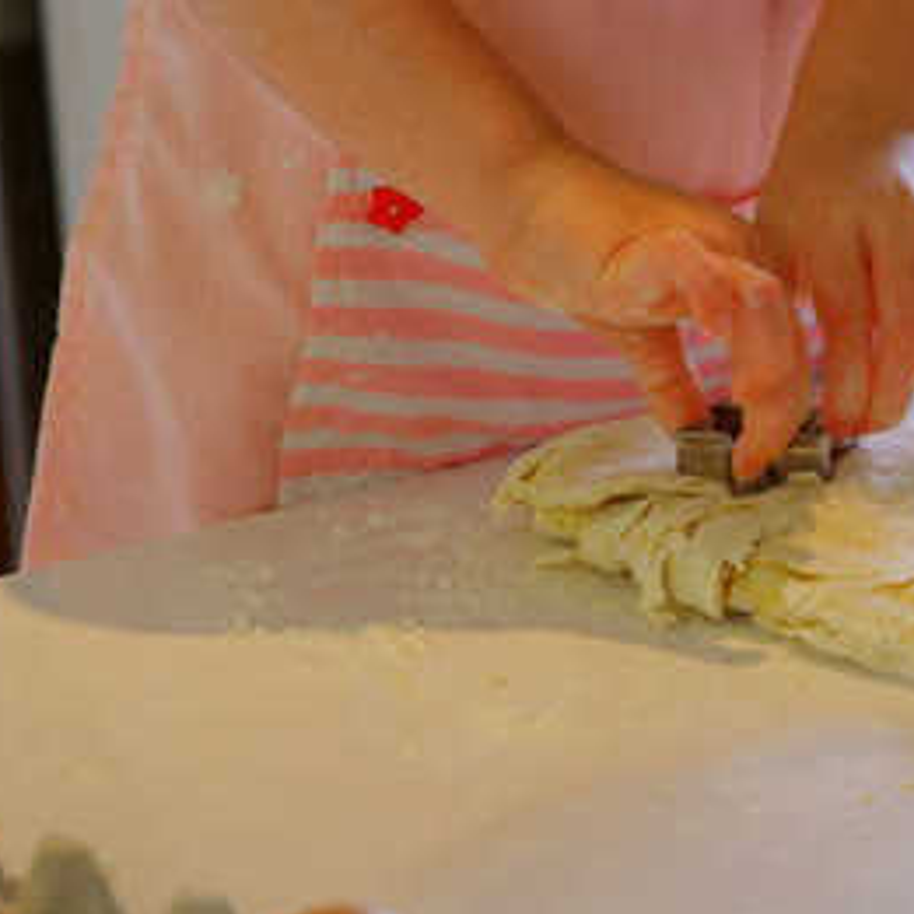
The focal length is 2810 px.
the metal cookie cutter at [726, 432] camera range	101.5cm
